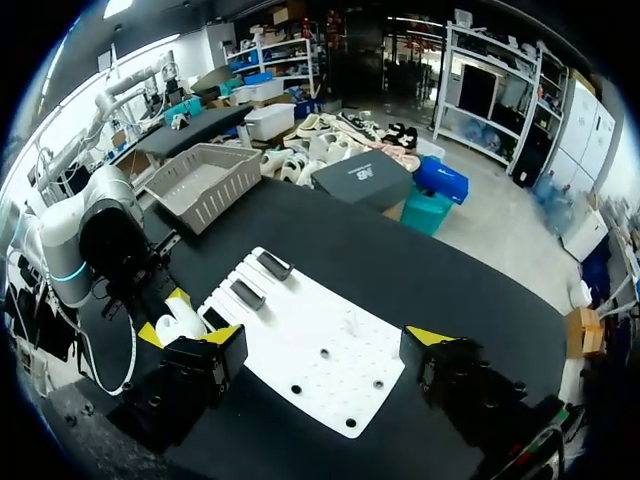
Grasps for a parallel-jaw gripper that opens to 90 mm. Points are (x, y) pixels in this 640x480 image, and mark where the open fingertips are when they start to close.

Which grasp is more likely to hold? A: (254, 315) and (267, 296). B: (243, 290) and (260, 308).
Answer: A

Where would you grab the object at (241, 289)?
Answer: [[242, 310], [260, 288]]

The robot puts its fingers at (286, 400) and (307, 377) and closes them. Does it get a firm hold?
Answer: Yes

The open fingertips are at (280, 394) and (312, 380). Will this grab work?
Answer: Yes

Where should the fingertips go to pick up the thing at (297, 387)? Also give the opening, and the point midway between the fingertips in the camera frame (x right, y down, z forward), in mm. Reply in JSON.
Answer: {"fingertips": [[280, 398], [314, 378]], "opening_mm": 51, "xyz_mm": [-34, 170, 218]}

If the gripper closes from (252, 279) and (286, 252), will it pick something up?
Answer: Yes

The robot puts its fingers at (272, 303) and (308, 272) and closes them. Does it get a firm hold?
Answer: No

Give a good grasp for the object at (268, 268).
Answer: [[267, 280], [286, 261]]

